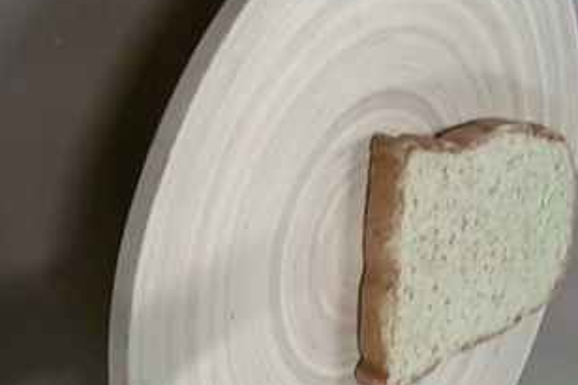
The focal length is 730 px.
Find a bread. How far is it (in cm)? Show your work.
Location: (470, 211)
Edge pixels: (461, 351), (475, 122)
Apparent size = √((475 − 461)² + (351 − 122)²) = 229 px
True size ≈ 11.3 cm
Distance = focal length × true size / apparent size = 730 × 11.3 / 229 = 36.0 cm
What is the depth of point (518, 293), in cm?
38.2
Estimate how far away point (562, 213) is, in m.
0.390
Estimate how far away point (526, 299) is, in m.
0.387
